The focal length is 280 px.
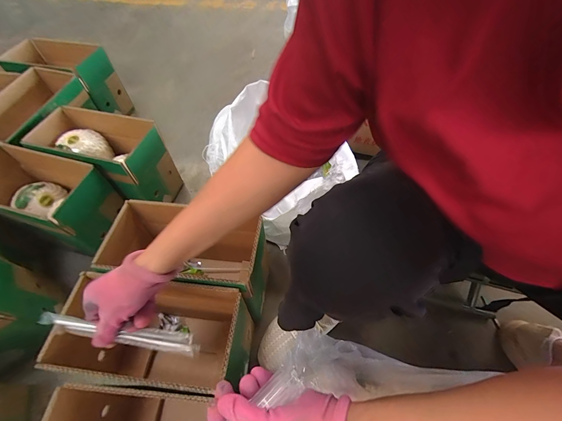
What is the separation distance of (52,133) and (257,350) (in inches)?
27.74

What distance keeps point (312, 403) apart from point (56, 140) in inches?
31.75

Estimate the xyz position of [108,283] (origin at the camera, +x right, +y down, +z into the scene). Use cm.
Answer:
(-20.0, 8.4, 32.3)

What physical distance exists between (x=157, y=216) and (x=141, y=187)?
0.120 meters

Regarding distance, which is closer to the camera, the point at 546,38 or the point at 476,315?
the point at 546,38

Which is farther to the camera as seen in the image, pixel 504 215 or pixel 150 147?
pixel 150 147

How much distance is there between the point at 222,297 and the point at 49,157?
1.712 ft

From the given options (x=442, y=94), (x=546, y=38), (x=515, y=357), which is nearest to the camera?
(x=546, y=38)

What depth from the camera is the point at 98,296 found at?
12.84 inches

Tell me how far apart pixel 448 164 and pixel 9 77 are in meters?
1.112

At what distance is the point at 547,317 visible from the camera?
0.537 m

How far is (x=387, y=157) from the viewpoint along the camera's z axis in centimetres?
27.8

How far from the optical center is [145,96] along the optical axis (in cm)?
108.1

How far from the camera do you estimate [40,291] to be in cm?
59.3

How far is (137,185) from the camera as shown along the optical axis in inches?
25.80

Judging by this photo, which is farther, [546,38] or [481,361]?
[481,361]

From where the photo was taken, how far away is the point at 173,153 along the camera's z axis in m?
0.871

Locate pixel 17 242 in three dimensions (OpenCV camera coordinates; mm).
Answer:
(-581, 70, 614)

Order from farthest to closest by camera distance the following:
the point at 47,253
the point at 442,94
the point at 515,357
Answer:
the point at 47,253 → the point at 515,357 → the point at 442,94

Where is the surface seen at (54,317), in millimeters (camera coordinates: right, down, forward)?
(-287, 137, 354)

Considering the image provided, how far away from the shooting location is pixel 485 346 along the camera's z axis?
1.913 feet

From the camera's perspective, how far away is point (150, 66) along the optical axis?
1132 mm

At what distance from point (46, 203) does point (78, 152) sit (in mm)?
141
